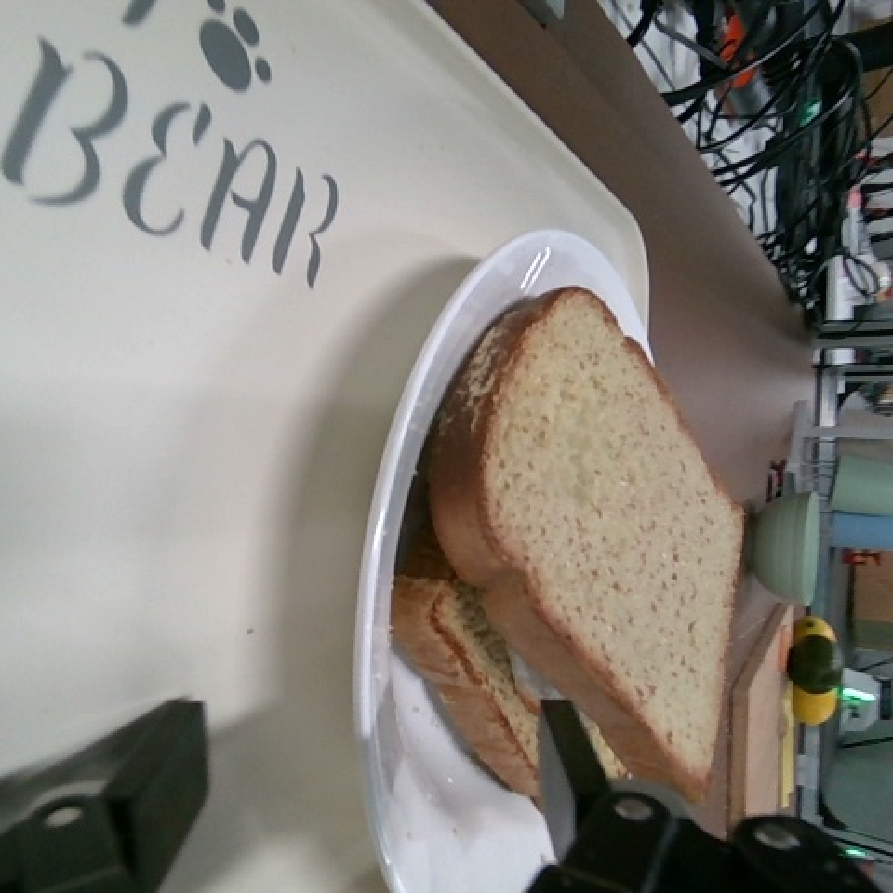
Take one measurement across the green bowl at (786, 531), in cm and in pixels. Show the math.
Actual span: about 10.9 cm
Opposite edges: (784, 497), (784, 599)
Span in pixels = 599 - 497 = 102 px
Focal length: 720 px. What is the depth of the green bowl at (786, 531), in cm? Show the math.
Depth = focal length * actual span / span in pixels = 720 * 10.9 / 102 = 76.9 cm
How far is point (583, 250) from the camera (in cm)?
23.1
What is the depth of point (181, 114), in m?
0.145
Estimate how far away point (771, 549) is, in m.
0.755
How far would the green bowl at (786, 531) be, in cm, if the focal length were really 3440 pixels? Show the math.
Depth = focal length * actual span / span in pixels = 3440 * 10.9 / 102 = 367.6 cm
